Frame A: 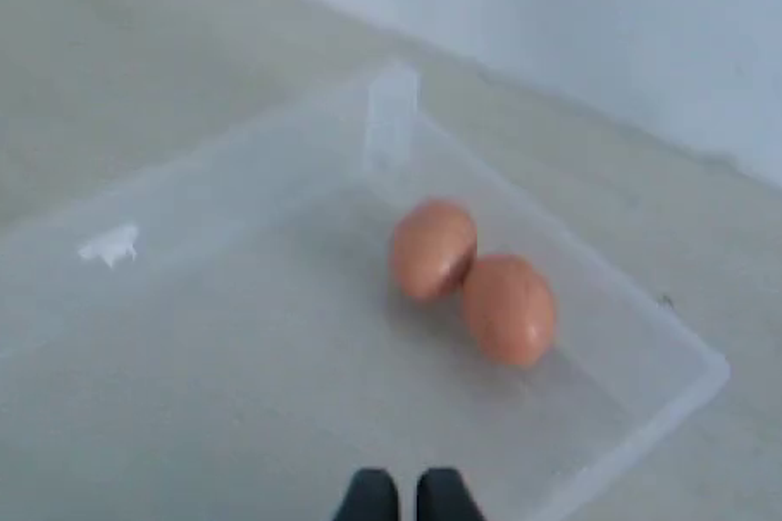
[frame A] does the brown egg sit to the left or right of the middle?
Right
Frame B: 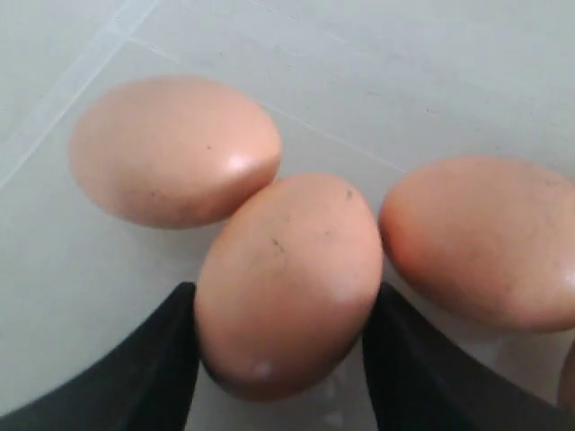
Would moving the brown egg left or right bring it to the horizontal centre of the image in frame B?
Right
